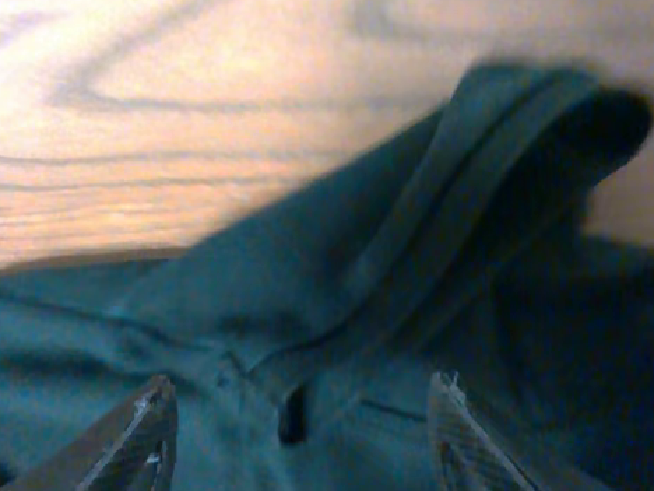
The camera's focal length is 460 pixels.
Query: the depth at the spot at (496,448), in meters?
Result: Roughly 0.067 m
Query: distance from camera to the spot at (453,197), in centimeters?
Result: Roughly 14.6 cm
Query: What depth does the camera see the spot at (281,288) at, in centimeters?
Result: Roughly 15.8 cm
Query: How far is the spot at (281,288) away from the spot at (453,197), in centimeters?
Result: Roughly 6.5 cm
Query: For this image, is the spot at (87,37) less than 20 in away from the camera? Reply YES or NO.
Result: YES
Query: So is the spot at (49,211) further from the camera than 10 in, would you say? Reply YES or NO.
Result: NO
